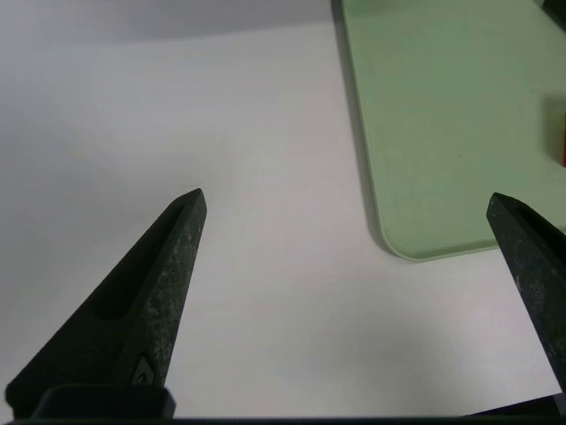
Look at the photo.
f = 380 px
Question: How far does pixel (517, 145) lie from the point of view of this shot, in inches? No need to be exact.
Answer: approx. 13in

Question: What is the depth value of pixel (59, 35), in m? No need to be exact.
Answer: approx. 0.34m

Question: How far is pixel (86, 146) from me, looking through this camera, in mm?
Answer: approx. 329mm

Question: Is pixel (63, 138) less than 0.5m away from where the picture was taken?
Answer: yes

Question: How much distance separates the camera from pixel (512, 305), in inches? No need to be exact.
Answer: approx. 13in

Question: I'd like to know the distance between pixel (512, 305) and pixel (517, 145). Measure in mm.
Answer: approx. 148mm

